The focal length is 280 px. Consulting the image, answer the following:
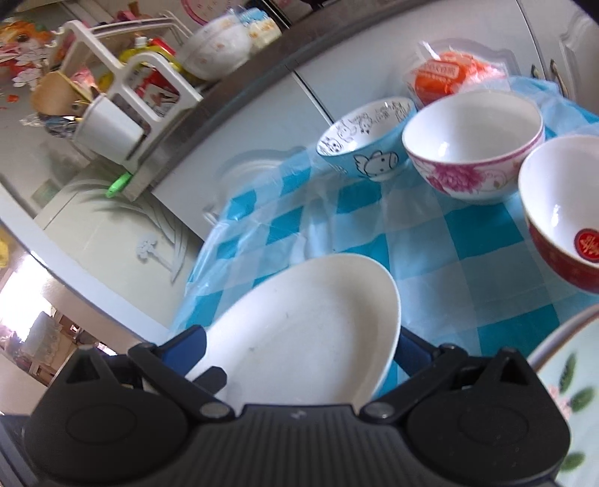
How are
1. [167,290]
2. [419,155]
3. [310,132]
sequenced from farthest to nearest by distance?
[167,290] → [310,132] → [419,155]

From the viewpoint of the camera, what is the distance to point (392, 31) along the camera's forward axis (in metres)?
0.27

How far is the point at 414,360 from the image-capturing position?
0.325 ft

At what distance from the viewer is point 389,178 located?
271 millimetres

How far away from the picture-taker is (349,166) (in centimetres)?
25.3

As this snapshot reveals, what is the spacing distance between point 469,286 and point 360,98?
1.063 feet

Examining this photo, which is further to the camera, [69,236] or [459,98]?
[69,236]

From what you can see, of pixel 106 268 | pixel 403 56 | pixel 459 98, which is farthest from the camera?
pixel 106 268

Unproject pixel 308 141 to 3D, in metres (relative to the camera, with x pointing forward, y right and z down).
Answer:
(0.419, 0.017, -0.192)

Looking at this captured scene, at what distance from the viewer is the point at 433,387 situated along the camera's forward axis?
64 millimetres

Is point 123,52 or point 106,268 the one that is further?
point 106,268

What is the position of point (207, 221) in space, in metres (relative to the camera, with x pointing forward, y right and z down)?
(0.572, -0.194, -0.086)

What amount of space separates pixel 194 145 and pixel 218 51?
0.572 feet

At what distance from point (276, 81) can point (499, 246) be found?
0.36 m

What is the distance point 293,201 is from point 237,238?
9.8cm

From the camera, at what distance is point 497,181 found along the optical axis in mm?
139

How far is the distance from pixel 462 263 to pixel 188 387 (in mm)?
180

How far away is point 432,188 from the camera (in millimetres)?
231

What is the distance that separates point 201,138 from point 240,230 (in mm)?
181

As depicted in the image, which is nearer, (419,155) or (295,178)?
(419,155)

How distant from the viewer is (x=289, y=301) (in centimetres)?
19.9

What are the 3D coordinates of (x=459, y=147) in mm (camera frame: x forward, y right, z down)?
(205, 144, -102)

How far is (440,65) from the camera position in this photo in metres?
0.23
